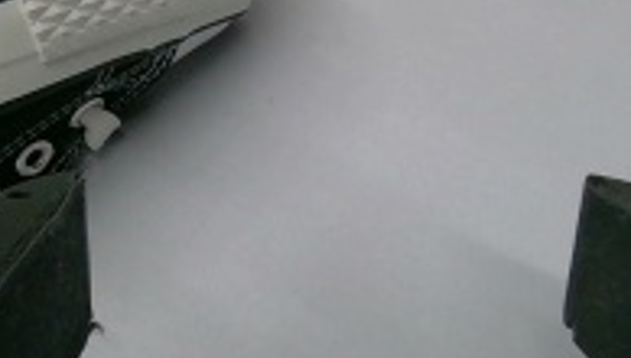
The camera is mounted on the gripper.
Where along the depth axis is point 261,30, counting from the camera?
(A) 206 mm
(B) 291 mm
Answer:
(A) 206 mm
Estimate how far from the lens point 213,4 is.
(A) 359 mm
(B) 77 mm
(C) 166 mm
(D) 776 mm
Answer:
(C) 166 mm
How far is point 76,112 from me, looking through this camera?
(A) 474 mm
(B) 159 mm
(C) 329 mm
(D) 229 mm
Answer:
(B) 159 mm
What's the distance from my viewpoint to point 349,138?
(A) 284 mm
(B) 174 mm
(C) 65 mm
(D) 106 mm
Answer:
(B) 174 mm
How much distance separates the camera from point 450,183?
(A) 162 mm
(B) 75 mm
(C) 350 mm
Answer:
(A) 162 mm
Not the pixel distance, the real one: how far is point 17,89 from point 349,138?
(A) 161 mm
(B) 78 mm
Answer:
(B) 78 mm
Taking 230 mm as the threshold, is point 554,327 beyond it from the camera?
(A) Yes
(B) No
Answer:
(B) No
From this vantage point, how far off is point 17,89?
(A) 270 mm
(B) 66 mm
(C) 547 mm
(D) 133 mm
Answer:
(D) 133 mm
